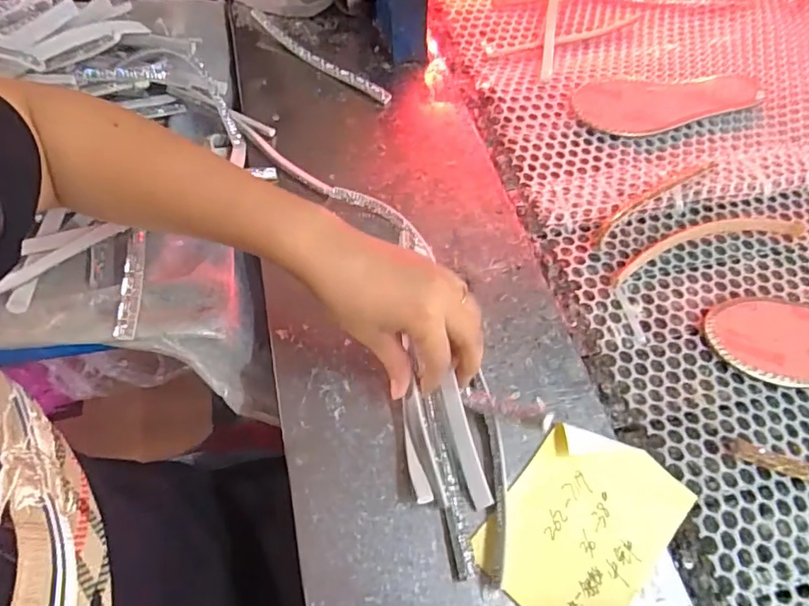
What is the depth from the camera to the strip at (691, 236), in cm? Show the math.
Edges: (613, 278), (806, 227)
Real span across the view ≈ 19.1 cm
Span in pixels = sqrt((806 - 613)^2 + (278 - 227)^2) = 200 px
Focal length ≈ 530 px
Depth = focal length * real span / span in pixels = 530 * 19.1 / 200 = 50.6 cm
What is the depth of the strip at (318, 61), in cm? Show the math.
Edges: (250, 15), (389, 103)
Real span across the view ≈ 18.7 cm
Span in pixels = sqrt((389 - 250)^2 + (103 - 15)^2) = 165 px
Depth = focal length * real span / span in pixels = 530 * 18.7 / 165 = 60.1 cm
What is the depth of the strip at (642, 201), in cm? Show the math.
Edges: (590, 246), (713, 161)
Real span across the view ≈ 14.9 cm
Span in pixels = sqrt((713 - 590)^2 + (246 - 161)^2) = 150 px
Depth = focal length * real span / span in pixels = 530 * 14.9 / 150 = 52.6 cm
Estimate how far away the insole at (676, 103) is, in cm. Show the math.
Edges: (571, 107), (758, 101)
Real span across the view ≈ 21.1 cm
Span in pixels = sqrt((758 - 571)^2 + (107 - 101)^2) = 187 px
Depth = focal length * real span / span in pixels = 530 * 21.1 / 187 = 59.8 cm
